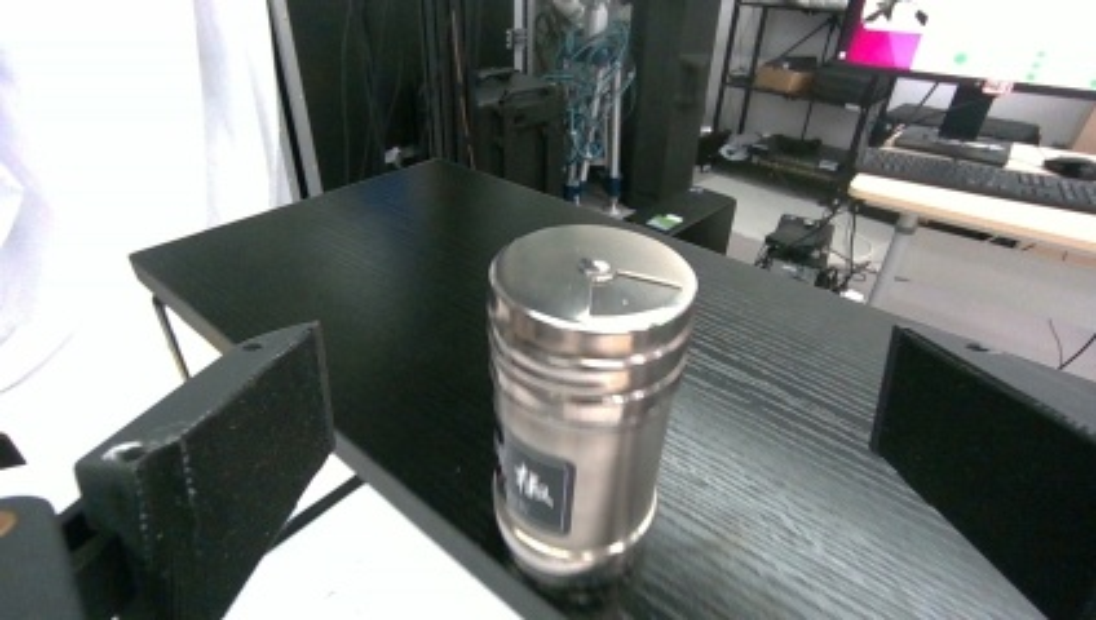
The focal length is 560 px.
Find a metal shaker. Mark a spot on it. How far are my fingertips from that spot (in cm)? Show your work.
Where the fingertips would meet: at (591, 341), depth ≈ 11.2 cm
Metal shaker: at (590, 282), depth ≈ 10.8 cm
Ahead = object depth − fingertip depth = 10.8 − 11.2 = -0.4 cm
Right of the fingertips ≈ -0.1 cm
Down from the fingertips ≈ -1.1 cm
Distance = √(ahead² + right² + down²) = √((-0.4)² + (-0.1)² + (-1.1)²) = 1.2 cm
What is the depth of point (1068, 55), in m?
1.101
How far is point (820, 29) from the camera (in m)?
2.760
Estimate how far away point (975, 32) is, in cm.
117.4
